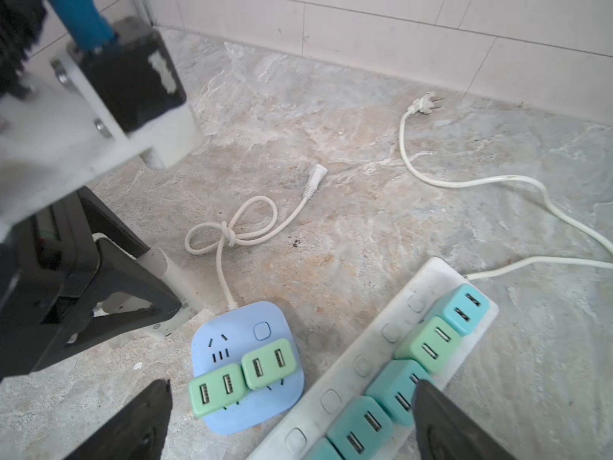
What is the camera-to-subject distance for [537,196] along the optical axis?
39.1 centimetres

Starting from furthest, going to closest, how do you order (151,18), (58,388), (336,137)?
(151,18)
(336,137)
(58,388)

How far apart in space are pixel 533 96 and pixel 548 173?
16.6cm

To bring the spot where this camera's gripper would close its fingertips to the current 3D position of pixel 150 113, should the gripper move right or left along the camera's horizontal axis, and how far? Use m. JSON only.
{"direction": "left", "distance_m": 0.056}

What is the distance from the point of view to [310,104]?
485mm

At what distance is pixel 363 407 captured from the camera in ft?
0.613

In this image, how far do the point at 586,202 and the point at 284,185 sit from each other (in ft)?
1.372

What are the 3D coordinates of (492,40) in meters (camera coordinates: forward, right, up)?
(0.459, 0.298, 0.284)

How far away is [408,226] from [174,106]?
0.319 metres

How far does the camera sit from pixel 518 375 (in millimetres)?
274

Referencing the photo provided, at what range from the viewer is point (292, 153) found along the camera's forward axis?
421 millimetres

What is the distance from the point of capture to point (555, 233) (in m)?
0.362

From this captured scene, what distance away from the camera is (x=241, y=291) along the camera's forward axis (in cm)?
30.3

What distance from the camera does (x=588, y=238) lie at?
1.181 feet

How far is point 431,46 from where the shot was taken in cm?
49.0

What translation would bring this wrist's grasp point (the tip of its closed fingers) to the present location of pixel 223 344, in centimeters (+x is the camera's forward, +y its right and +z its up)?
(14.5, -7.3, -4.7)

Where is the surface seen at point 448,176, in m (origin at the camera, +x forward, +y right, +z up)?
(0.405, 0.209, 0.072)

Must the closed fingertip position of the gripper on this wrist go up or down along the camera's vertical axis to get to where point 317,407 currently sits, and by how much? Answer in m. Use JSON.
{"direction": "down", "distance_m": 0.093}

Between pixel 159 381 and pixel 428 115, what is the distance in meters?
0.523

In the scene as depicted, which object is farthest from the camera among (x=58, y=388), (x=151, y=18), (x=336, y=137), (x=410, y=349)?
(x=151, y=18)

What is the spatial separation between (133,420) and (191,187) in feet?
1.174

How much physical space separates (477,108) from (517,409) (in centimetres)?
43.2

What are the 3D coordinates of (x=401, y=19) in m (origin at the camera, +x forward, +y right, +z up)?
(0.476, 0.160, 0.336)

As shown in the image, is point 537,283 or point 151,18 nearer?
point 537,283

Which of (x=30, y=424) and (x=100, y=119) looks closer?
(x=100, y=119)

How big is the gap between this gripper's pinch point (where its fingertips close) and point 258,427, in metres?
0.192

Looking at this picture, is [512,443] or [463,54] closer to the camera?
[512,443]
